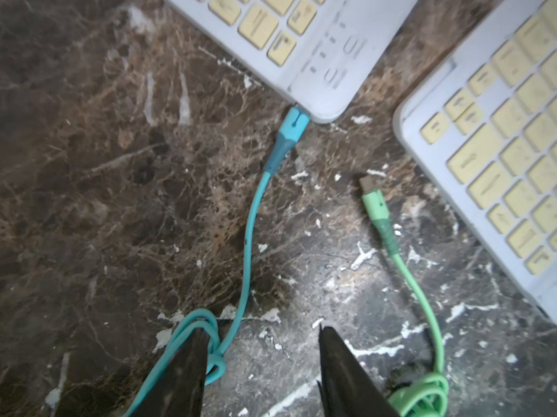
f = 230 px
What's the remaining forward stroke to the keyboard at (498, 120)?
Roughly 6.4 centimeters ahead of the tips.
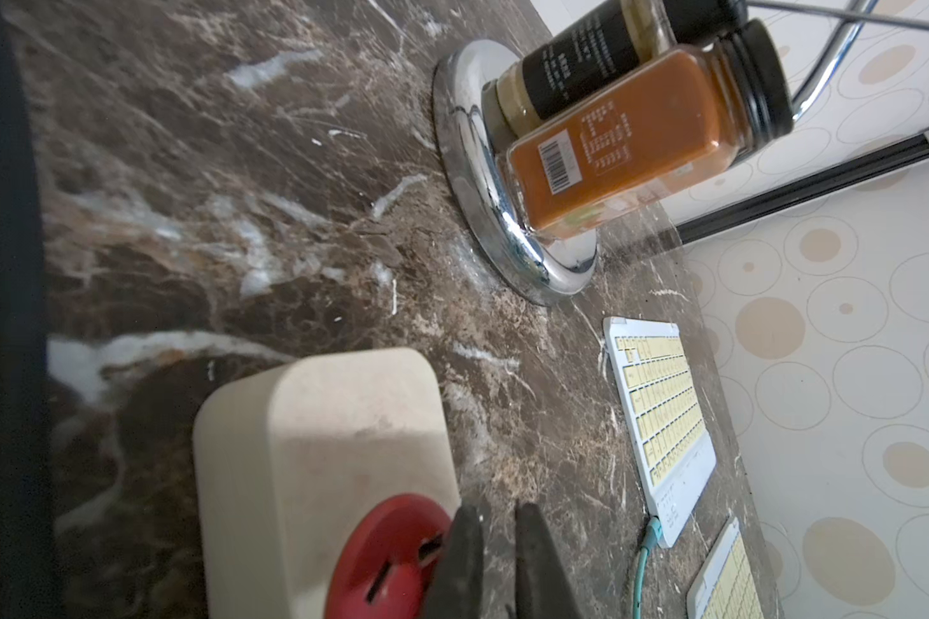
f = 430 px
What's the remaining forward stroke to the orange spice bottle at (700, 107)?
Roughly 10.4 centimeters ahead of the tips.
